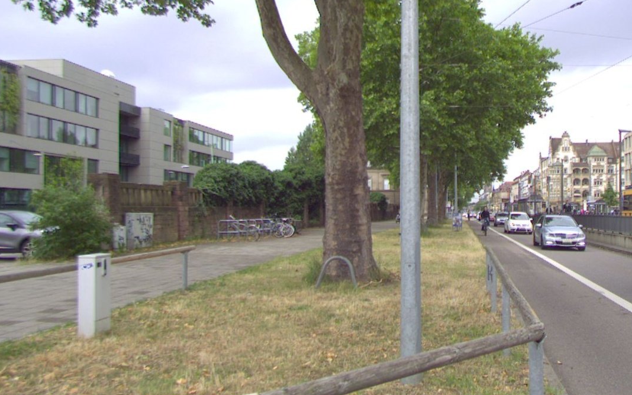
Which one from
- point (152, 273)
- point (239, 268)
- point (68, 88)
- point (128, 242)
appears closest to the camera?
point (152, 273)

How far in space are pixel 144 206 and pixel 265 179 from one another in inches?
452

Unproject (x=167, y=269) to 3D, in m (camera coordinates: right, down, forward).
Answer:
(-3.41, 1.64, 14.44)

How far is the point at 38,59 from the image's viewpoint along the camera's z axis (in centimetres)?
8074

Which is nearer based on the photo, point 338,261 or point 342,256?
point 342,256

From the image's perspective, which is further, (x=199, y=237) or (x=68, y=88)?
(x=68, y=88)

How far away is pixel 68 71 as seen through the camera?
81.4 m

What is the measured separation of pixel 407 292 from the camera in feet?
31.4

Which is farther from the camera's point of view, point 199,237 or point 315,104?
point 199,237

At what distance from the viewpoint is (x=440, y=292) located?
969 cm

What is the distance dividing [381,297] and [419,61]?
17.0 feet

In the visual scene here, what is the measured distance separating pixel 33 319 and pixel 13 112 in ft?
211

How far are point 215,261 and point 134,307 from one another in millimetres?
7593

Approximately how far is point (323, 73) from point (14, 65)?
64.8m

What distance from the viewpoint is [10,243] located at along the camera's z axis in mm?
20183

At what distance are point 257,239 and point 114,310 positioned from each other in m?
17.7

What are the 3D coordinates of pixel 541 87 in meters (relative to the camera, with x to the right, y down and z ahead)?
(11.06, -5.20, 27.54)

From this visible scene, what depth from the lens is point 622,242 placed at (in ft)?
78.0

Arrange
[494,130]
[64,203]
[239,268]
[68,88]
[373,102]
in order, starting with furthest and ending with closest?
1. [68,88]
2. [494,130]
3. [373,102]
4. [64,203]
5. [239,268]

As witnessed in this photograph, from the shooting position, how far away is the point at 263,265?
14.8 meters

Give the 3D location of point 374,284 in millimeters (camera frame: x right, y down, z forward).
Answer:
(1076, 1501, 10489)

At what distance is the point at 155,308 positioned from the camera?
8.91m

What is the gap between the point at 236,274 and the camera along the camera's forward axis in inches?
517
